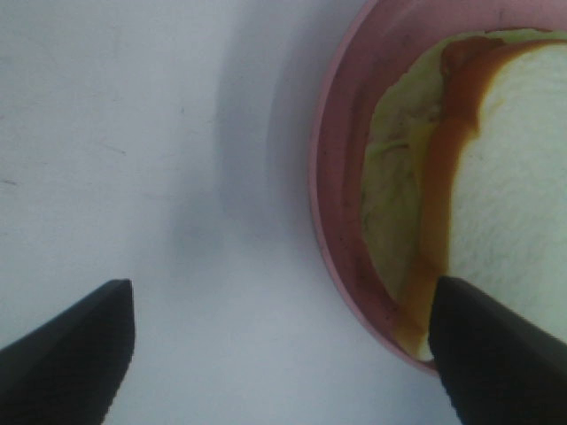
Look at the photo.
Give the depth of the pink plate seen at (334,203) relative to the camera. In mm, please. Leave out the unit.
199
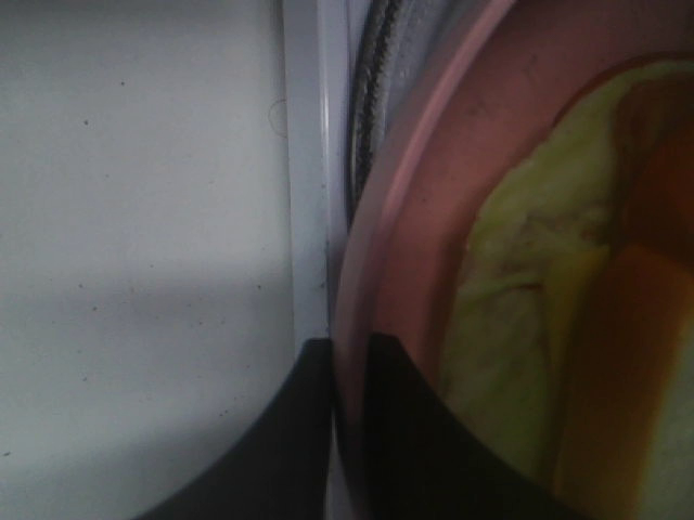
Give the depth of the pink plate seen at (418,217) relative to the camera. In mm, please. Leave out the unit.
132
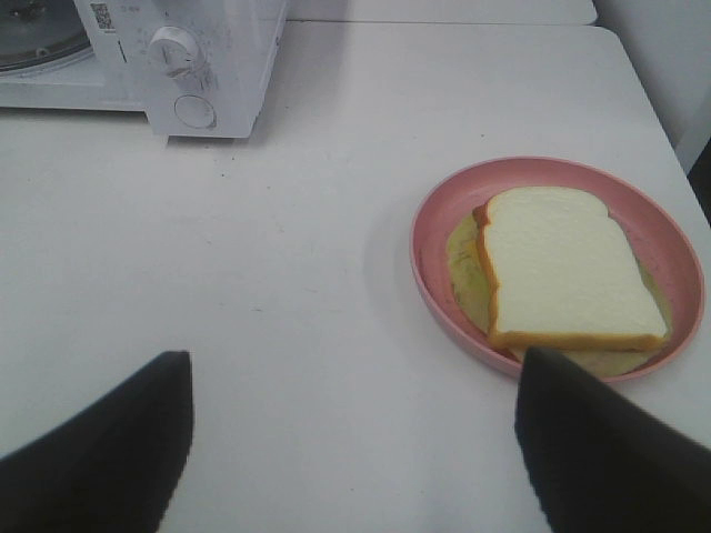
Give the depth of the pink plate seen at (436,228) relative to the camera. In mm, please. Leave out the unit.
450
